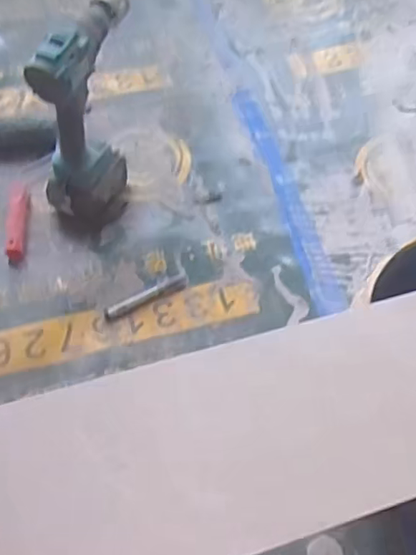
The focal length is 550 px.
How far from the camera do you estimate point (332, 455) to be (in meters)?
0.448

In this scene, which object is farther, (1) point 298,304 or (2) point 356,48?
(2) point 356,48

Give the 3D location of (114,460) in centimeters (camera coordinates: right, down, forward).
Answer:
(-6.9, 13.7, 39.9)

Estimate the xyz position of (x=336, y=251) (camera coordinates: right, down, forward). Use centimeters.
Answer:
(19.5, -4.0, 83.5)

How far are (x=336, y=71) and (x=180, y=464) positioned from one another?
2.837 ft

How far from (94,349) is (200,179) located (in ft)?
1.101

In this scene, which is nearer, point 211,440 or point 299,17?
point 211,440

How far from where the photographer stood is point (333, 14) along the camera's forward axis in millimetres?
1125

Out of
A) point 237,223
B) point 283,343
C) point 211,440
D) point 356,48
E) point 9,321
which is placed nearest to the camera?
point 211,440

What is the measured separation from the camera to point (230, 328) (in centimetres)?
77.1

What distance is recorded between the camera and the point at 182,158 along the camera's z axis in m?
0.933

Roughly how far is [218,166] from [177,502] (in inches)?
25.09

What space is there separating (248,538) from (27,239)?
23.33 inches

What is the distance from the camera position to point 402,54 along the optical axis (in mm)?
1069

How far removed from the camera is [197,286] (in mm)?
803

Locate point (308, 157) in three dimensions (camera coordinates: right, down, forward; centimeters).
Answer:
(16.8, -20.0, 93.0)

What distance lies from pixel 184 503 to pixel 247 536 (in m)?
0.051

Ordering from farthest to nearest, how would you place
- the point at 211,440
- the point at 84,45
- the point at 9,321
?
the point at 9,321 → the point at 84,45 → the point at 211,440

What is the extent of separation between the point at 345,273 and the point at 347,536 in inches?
14.46

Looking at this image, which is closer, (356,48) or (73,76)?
(73,76)

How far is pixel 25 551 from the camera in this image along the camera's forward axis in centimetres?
35.6

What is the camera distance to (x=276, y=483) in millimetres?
421

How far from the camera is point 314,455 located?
0.447 meters
